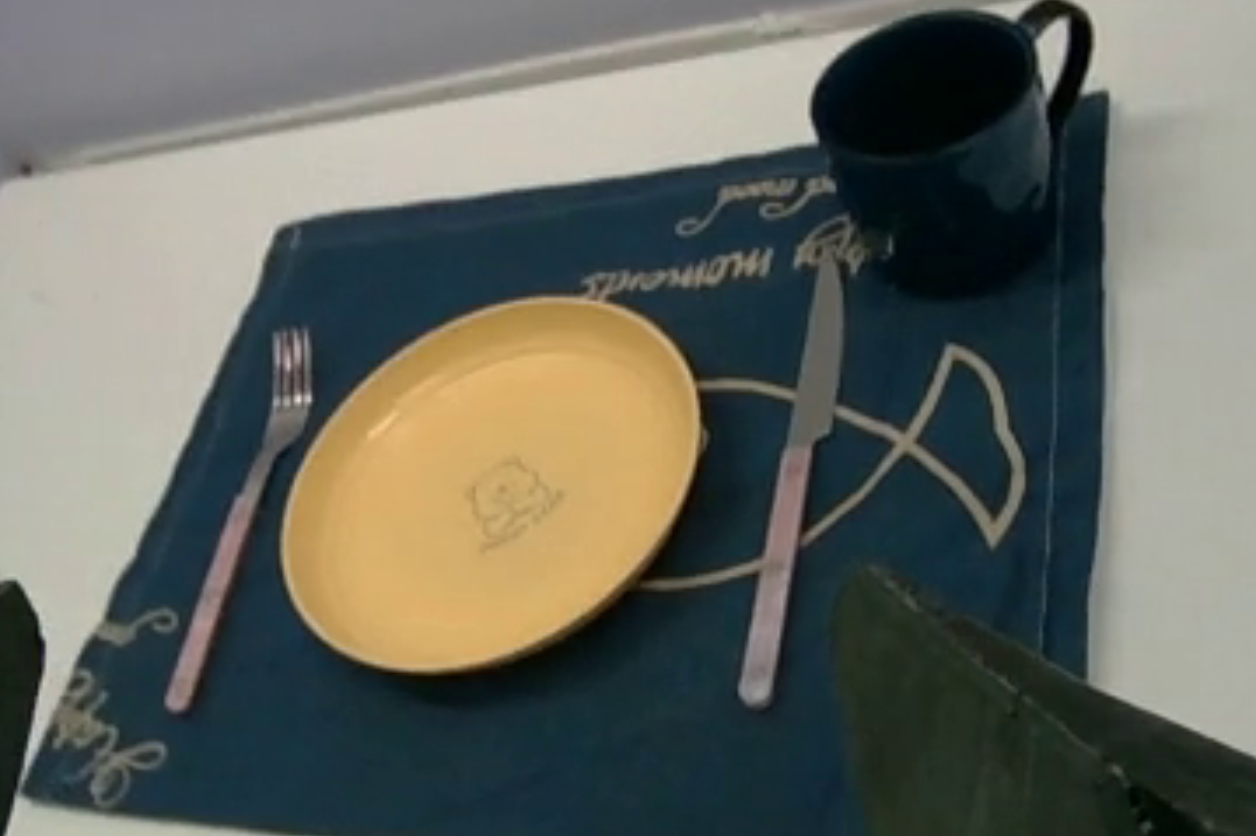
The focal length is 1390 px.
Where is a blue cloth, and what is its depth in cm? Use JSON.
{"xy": [607, 750], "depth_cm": 51.6}
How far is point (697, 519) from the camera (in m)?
0.563
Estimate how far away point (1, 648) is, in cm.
13.9
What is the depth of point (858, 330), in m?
0.587
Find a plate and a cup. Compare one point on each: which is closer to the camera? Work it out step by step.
Plate: pixel (491, 487), depth ≈ 62.0 cm
Cup: pixel (974, 208), depth ≈ 54.4 cm
Depths: 54.4 < 62.0
Closer to the camera: cup
